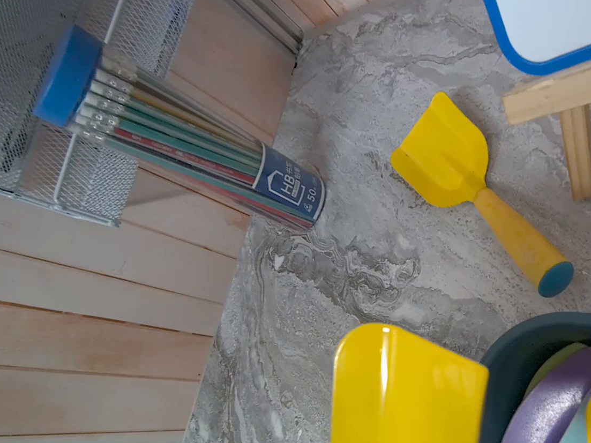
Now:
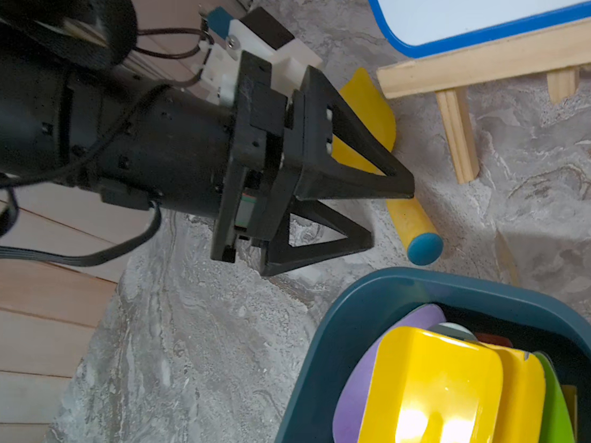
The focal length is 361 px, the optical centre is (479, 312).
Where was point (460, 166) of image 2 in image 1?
[579, 181]
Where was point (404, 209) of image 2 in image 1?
[525, 239]
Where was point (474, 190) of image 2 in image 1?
out of view
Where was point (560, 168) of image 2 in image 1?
out of view
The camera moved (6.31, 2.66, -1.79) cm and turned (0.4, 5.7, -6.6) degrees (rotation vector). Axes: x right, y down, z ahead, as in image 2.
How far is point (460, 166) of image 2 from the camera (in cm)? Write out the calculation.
Same point in image 1: (579, 181)
Lens distortion: small, but non-square pixels can throw off triangulation
Depth: about 25.5 cm
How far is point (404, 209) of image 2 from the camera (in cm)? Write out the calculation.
Same point in image 1: (525, 239)
Lens distortion: small, but non-square pixels can throw off triangulation
Depth: about 25.0 cm
